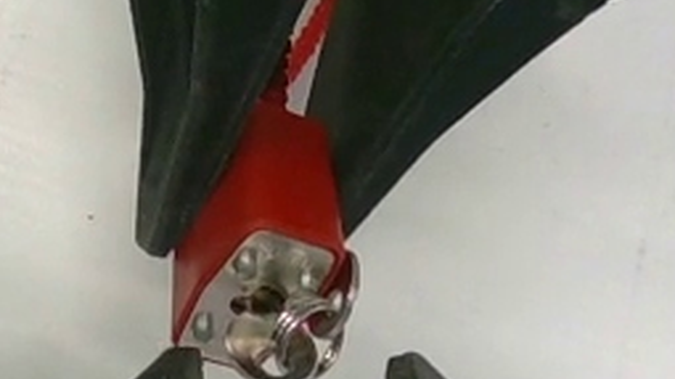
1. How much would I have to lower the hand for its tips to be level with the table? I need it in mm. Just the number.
90
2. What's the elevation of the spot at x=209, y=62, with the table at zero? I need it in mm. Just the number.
92
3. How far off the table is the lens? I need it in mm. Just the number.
227
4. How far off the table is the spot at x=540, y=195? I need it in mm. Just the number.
0
